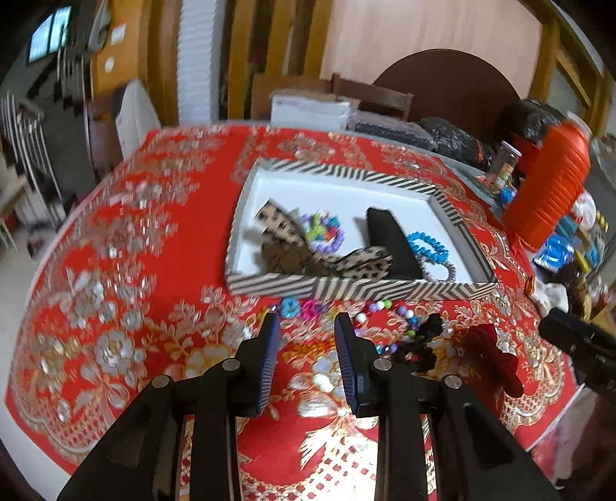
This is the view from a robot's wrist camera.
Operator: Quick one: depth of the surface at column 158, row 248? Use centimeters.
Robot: About 24.6 cm.
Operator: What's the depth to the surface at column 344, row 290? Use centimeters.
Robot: About 21.8 cm.
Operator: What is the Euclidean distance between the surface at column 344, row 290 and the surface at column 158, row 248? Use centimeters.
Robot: About 22.2 cm.
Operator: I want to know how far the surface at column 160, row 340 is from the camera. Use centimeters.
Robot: About 17.6 cm.
